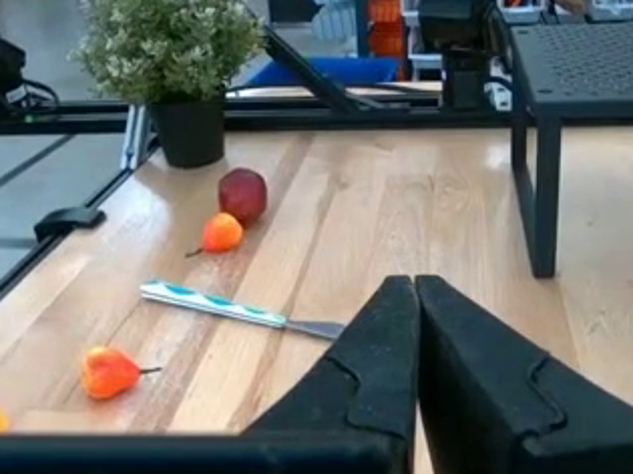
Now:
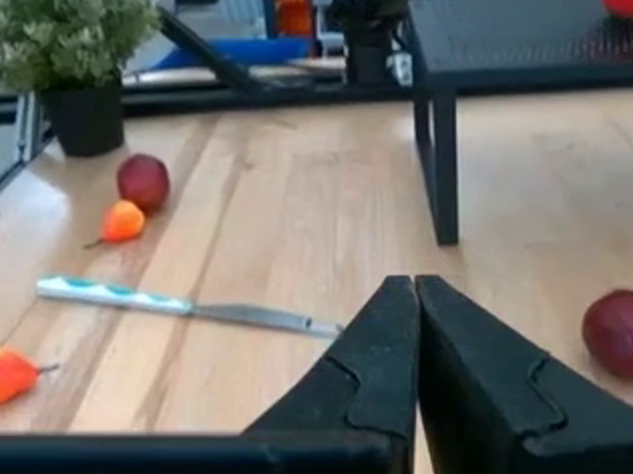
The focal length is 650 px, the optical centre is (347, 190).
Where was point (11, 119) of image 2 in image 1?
[121, 128]
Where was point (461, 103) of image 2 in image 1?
[565, 133]
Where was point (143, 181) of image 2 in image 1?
[243, 195]
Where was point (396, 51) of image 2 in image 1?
[495, 77]
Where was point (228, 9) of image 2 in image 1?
[322, 27]
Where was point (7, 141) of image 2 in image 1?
[115, 148]
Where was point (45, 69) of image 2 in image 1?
[157, 83]
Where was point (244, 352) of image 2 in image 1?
hidden
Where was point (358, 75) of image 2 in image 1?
[454, 99]
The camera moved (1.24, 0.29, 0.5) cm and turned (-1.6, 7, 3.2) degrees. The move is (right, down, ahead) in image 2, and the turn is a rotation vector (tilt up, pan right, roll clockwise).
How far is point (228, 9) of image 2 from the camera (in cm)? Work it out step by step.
Same point in image 1: (322, 27)
Lens distortion: small
With the camera's turn undone = (322, 27) rotated by (1.6, -7, -3.2) degrees = (231, 9)
Shift in x = 231 - 228 = 3 px, too small to triangulate
Depth: about 298.7 cm
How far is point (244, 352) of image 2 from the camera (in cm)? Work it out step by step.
Same point in image 1: hidden, so can't triangulate
Depth: about 39.4 cm
